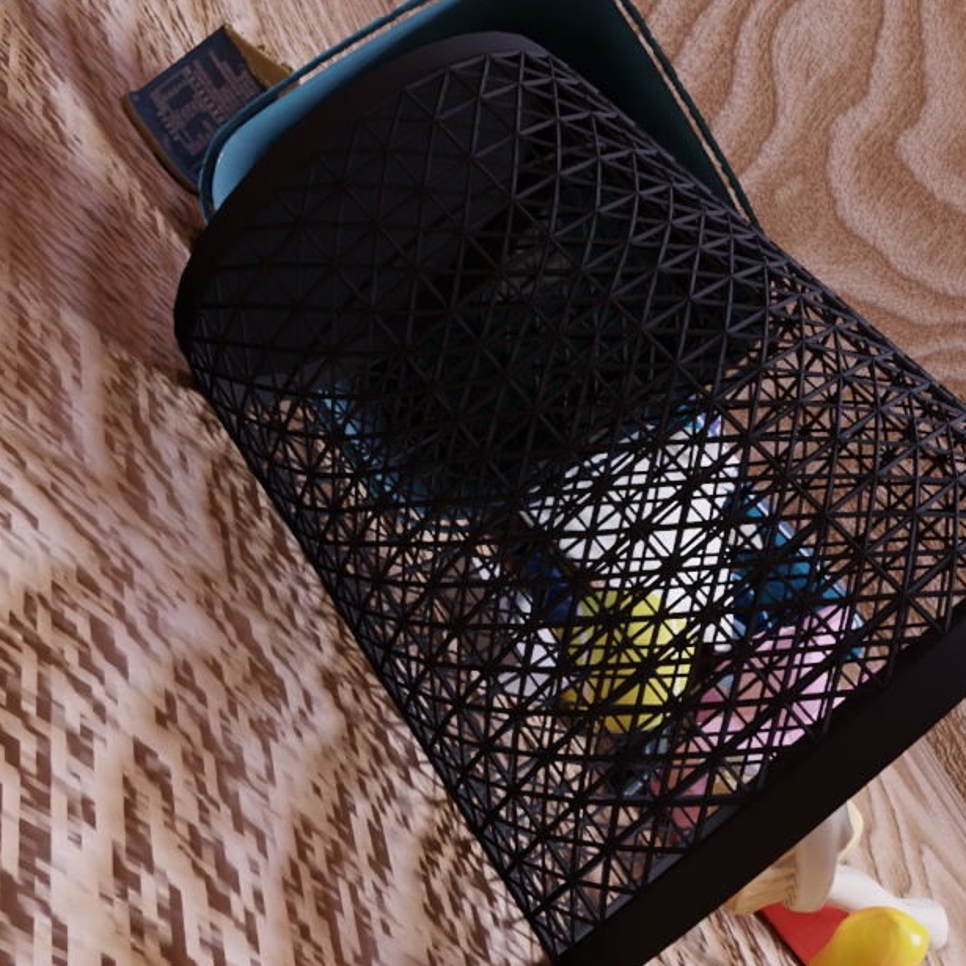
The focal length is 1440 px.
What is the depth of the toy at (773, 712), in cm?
71.9
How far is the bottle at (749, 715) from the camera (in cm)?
82.8
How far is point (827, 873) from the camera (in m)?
0.648
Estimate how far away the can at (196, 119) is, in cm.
66.3
